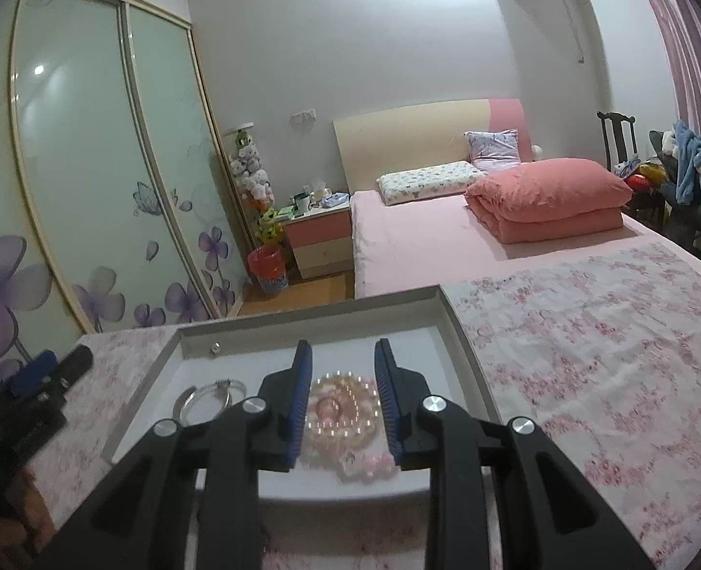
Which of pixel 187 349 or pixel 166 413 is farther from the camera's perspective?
pixel 187 349

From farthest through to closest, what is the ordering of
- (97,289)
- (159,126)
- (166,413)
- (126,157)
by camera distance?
1. (159,126)
2. (126,157)
3. (97,289)
4. (166,413)

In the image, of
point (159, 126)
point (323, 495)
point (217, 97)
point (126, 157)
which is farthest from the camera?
point (217, 97)

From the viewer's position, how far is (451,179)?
1627mm

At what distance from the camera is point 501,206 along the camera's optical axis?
1005mm

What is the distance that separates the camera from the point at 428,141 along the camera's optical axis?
74.43 inches

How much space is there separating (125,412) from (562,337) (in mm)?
438

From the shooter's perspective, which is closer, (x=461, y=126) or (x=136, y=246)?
(x=136, y=246)

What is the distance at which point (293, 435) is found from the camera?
0.240 ft

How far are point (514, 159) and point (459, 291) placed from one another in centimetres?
199.5

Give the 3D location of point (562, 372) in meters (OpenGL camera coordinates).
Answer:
(0.182, -0.076, -0.200)

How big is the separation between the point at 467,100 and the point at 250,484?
239.1cm

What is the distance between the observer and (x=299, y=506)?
5.67 inches

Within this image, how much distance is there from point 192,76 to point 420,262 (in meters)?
2.085

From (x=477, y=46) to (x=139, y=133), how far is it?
7.706 ft

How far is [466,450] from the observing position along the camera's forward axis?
6.1 centimetres

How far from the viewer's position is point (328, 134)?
76.71 inches

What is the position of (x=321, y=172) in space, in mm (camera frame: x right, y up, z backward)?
(-208, 827, -2085)

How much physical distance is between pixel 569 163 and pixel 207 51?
2.511 metres

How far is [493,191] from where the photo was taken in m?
1.054

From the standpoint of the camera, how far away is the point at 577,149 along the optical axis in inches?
72.85

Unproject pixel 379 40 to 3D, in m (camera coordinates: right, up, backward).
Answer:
(0.219, 1.742, -1.593)

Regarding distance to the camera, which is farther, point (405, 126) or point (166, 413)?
point (405, 126)
